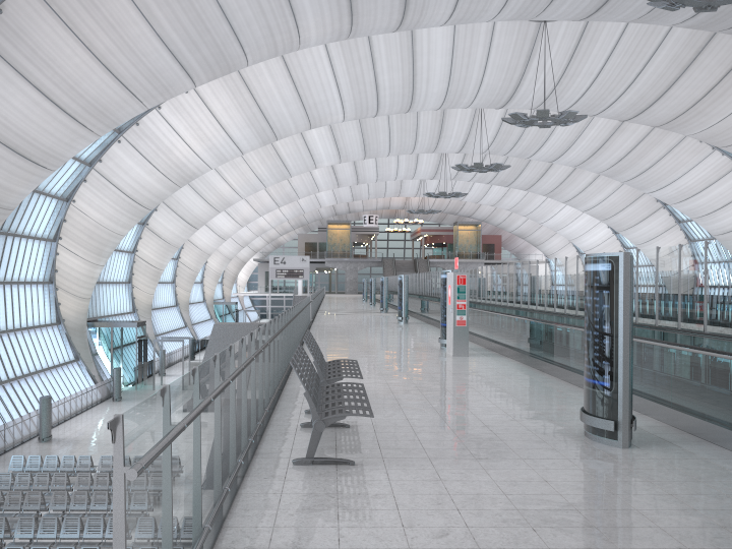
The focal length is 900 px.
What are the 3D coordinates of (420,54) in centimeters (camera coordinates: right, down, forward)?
(273, -1108, 4553)

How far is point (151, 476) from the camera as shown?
4.04 meters

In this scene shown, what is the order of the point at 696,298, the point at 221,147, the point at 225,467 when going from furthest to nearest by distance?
the point at 221,147, the point at 696,298, the point at 225,467

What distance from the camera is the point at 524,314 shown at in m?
24.1

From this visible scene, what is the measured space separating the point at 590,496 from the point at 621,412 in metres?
2.15

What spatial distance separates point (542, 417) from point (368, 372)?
5.51m

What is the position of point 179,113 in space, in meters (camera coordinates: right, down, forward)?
(-9.38, -8.10, 45.24)

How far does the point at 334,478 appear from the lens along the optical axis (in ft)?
23.7

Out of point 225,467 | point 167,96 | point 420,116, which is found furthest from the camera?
point 420,116

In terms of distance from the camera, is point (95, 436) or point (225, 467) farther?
point (95, 436)

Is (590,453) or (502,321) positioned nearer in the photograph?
(590,453)

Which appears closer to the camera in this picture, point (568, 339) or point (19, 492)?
point (568, 339)

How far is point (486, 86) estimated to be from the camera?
49.0 metres

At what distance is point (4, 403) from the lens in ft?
124

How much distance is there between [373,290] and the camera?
6036 centimetres

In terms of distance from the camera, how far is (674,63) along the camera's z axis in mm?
46125

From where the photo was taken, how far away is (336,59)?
45.0m

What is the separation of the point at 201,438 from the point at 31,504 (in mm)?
20549

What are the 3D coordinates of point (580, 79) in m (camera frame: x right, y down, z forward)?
(11.35, -10.33, 48.11)

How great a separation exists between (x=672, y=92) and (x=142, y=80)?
29720mm

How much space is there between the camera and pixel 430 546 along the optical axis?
5372 millimetres

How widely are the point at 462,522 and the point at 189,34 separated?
26.4 m

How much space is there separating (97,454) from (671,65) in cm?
3348
